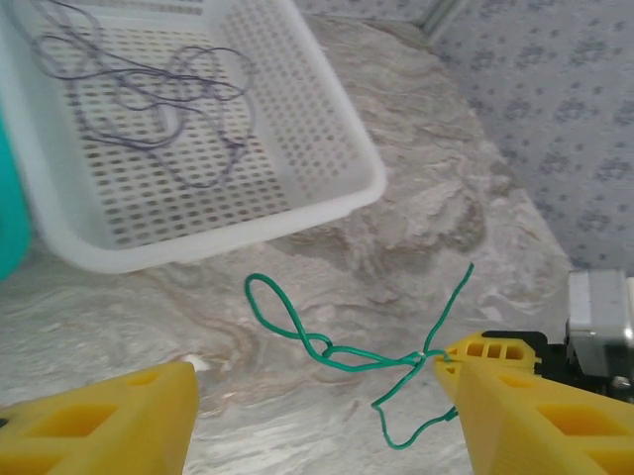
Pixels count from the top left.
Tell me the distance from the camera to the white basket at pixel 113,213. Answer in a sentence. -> The camera is 326mm from the white basket at pixel 113,213.
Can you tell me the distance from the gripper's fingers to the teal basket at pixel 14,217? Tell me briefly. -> My estimate: 206mm.
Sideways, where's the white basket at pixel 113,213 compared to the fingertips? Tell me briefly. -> Looks like 180mm to the left.
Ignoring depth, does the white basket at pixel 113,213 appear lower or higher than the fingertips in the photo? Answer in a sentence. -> In the photo, the white basket at pixel 113,213 appears higher than the fingertips.
